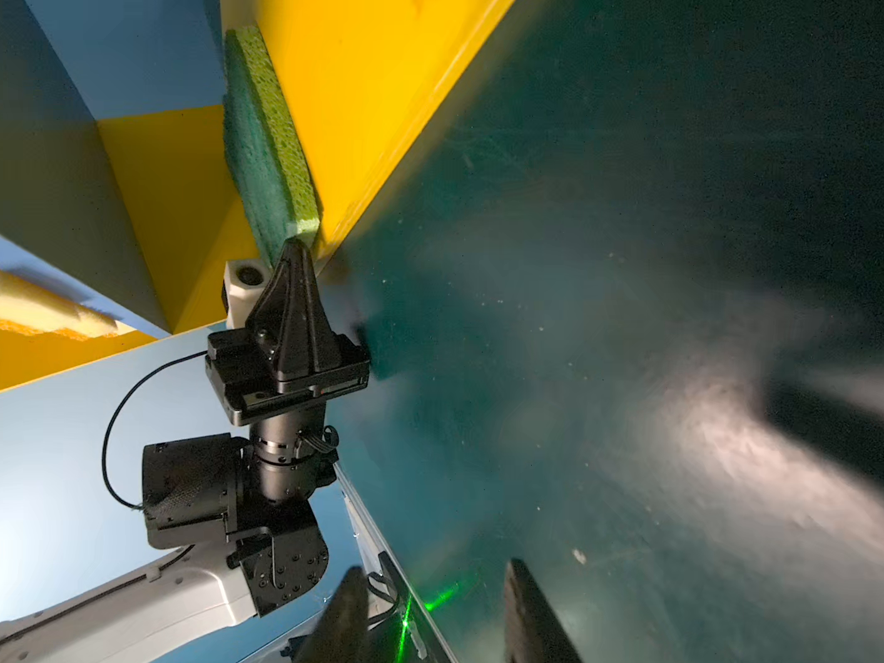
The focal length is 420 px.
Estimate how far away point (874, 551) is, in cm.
7.2
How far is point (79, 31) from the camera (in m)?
0.45
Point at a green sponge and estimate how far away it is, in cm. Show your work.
Location: (267, 162)
Endpoints: (225, 36), (291, 237)
Span in pixels = sqrt((291 - 225)^2 + (237 - 36)^2) = 212 px
True span ≈ 12.3 cm
Distance from the camera = focal length * true span / span in pixels = 420 * 12.3 / 212 = 24.4 cm
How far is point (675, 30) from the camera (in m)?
0.07
